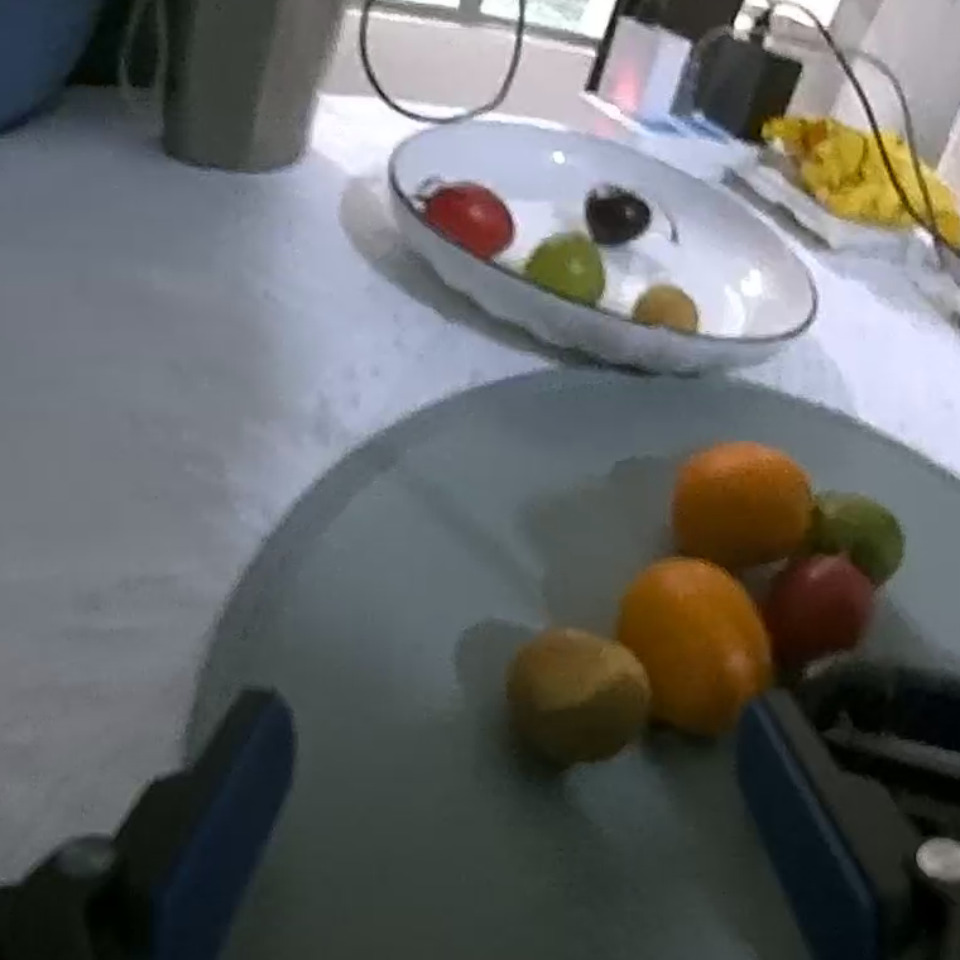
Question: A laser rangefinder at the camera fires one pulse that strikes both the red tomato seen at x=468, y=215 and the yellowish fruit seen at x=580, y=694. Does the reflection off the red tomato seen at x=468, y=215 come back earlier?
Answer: no

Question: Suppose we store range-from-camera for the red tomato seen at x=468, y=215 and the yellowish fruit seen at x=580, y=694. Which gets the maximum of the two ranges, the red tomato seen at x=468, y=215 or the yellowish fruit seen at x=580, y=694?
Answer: the red tomato

